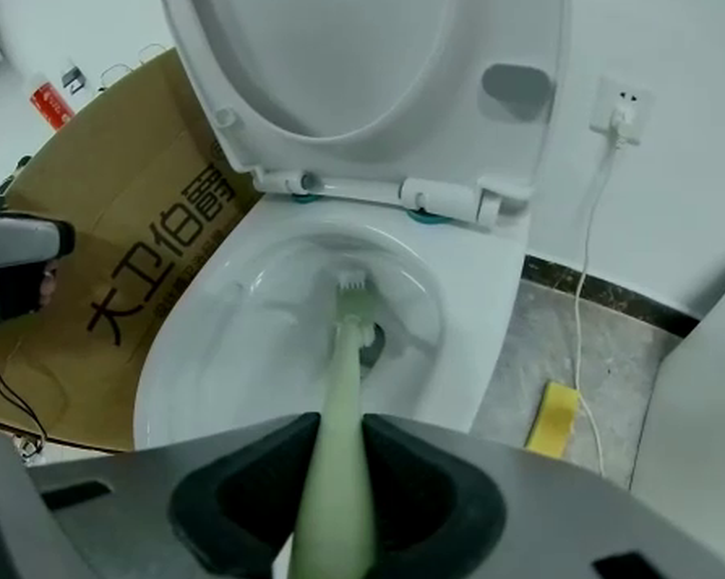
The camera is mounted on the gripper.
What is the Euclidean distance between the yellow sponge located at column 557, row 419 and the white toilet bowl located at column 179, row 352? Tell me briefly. Just about 662 millimeters.
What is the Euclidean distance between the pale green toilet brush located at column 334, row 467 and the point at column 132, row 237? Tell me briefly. Just about 411 millimeters.
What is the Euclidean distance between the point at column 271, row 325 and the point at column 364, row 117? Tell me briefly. Just about 304 millimeters.
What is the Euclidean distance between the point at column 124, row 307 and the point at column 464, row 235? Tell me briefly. Just about 478 millimeters.
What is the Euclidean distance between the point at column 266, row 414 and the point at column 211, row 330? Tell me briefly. Just about 146 millimeters.
